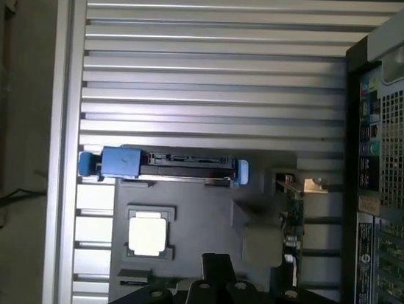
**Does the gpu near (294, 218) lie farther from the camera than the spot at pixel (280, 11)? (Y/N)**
N

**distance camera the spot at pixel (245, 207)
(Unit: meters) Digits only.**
0.312

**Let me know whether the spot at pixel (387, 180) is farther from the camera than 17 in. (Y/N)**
N

